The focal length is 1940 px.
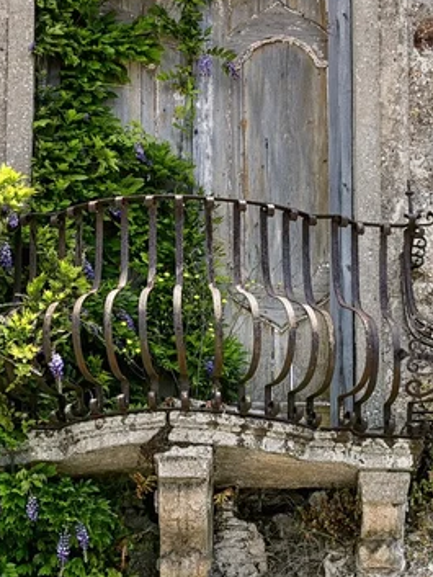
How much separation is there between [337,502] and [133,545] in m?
0.78

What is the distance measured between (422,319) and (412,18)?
1.26 meters

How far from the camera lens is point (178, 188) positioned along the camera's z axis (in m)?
7.73

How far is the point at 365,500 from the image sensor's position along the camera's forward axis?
6986 mm

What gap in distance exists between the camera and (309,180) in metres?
7.81

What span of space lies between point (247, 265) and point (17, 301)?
1057mm

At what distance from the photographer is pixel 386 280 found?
7160mm

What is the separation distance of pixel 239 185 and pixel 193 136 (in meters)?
0.28

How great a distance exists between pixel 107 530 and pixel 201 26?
2.17 meters

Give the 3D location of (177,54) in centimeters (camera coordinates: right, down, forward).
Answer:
(-16, -96, 796)

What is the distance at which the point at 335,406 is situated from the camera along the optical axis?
7.50 m

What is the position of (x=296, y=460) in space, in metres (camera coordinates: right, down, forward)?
(0.28, 0.61, 6.89)

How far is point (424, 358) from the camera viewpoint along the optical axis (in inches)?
281

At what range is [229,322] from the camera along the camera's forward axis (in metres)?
7.64

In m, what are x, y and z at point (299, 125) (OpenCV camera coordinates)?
(0.34, -0.66, 7.86)

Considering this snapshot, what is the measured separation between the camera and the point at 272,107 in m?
7.87

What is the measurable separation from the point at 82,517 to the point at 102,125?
164 centimetres

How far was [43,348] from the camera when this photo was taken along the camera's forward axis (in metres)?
6.83
